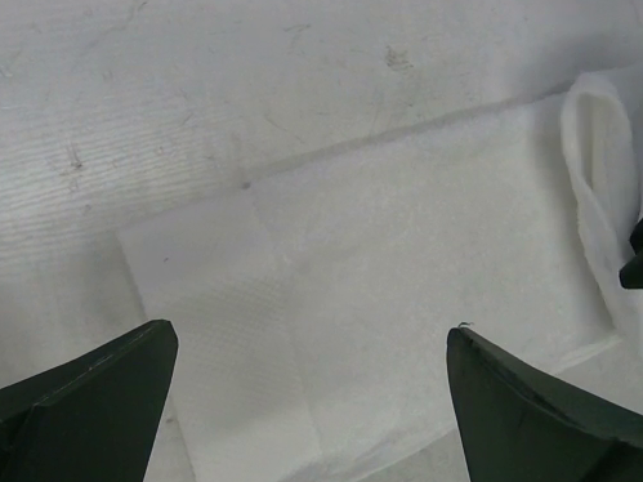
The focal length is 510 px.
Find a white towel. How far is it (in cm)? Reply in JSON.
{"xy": [312, 288], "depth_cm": 30.6}
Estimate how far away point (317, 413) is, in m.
0.32
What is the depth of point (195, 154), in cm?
27.2
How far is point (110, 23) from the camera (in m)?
0.25
